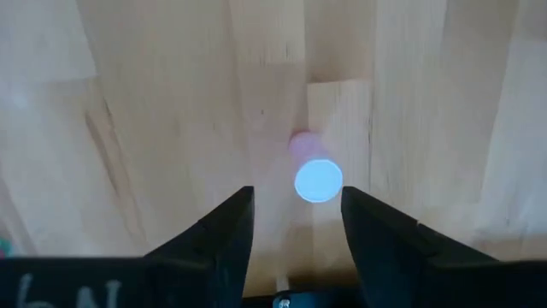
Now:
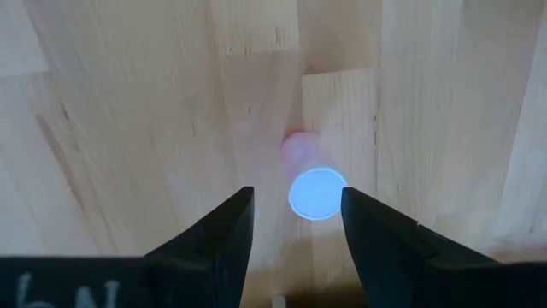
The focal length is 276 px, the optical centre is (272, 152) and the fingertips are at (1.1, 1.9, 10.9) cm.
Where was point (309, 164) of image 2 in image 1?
[313, 157]
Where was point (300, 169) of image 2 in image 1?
[305, 163]
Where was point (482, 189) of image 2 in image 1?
[463, 185]
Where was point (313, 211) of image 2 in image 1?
[315, 195]
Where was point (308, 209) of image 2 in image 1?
[311, 193]
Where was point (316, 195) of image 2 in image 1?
[318, 182]
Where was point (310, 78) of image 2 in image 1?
[314, 86]
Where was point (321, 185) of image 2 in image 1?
[323, 175]
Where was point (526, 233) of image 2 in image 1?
[503, 225]
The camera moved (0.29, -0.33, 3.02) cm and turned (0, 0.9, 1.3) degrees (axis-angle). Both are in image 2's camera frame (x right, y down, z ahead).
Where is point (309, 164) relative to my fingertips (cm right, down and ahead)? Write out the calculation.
Same point in image 1: (313, 157)
Lens distortion: small
Corrected for the turn = (313, 157) rotated by (0, -0.9, -1.3) degrees = (309, 156)
Disparity in y = 156 - 164 = -8 px, too small to triangulate
Depth by eye ≈ 12.3 cm
Right of the camera = (x - centre x) * depth / focal length = (309 - 272) * 12.3 / 276 = 1.6 cm
Down from the camera = (y - centre y) * depth / focal length = (164 - 152) * 12.3 / 276 = 0.5 cm
From the fingertips = (right, down, depth) - fingertips = (1.6, 0.5, 12.3) - (1.1, 1.9, 10.9) = (0.5, -1.4, 1.4) cm
Is that point where the fingertips would close? no
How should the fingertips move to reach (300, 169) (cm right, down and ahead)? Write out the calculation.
Same point in image 1: (305, 163)
Lens distortion: small
Corrected for the turn = (305, 163) rotated by (0, -0.9, -1.3) degrees = (301, 162)
Disparity in y = 162 - 169 = -7 px, too small to triangulate
Depth by eye ≈ 12.4 cm
Right of the camera = (x - centre x) * depth / focal length = (300 - 272) * 12.4 / 276 = 1.3 cm
Down from the camera = (y - centre y) * depth / focal length = (169 - 152) * 12.4 / 276 = 0.8 cm
From the fingertips = (right, down, depth) - fingertips = (1.3, 0.8, 12.4) - (1.1, 1.9, 10.9) = (0.2, -1.1, 1.5) cm
Is that point where the fingertips would close? no
